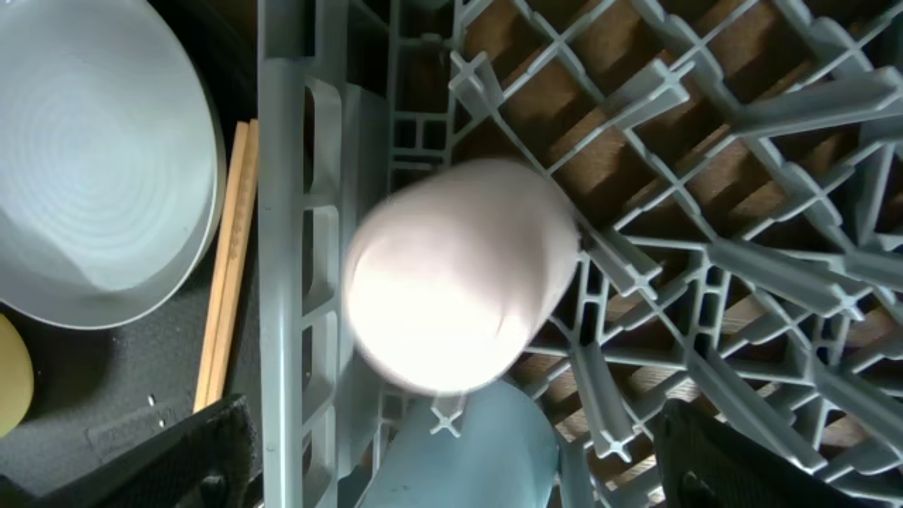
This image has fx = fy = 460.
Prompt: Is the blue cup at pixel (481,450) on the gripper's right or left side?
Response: Right, I think.

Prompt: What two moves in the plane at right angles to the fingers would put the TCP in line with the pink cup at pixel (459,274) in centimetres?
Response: 0.3 cm to the right and 1.5 cm up in the gripper's own frame.

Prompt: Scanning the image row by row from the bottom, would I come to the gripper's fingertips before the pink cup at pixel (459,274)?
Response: Yes.

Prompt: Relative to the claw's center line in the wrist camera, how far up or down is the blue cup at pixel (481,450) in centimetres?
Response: It's 6.6 cm down.

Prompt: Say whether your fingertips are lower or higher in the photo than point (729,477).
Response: In the photo, the fingertips appear higher than point (729,477).

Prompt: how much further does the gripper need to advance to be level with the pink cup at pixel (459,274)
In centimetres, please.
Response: Estimated 3.6 cm.

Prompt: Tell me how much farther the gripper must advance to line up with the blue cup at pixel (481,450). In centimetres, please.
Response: Around 5.1 cm forward.

